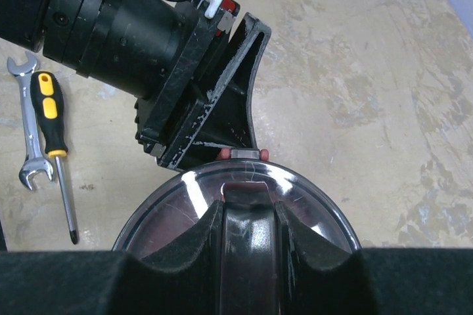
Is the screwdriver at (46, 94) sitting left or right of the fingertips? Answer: left
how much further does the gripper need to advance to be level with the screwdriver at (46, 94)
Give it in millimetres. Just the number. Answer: 187
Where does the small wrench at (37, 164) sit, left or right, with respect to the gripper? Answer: left
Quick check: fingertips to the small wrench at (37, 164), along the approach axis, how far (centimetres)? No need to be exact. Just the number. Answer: 13
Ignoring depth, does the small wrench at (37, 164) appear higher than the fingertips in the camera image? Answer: yes
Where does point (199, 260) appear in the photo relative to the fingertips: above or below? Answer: below
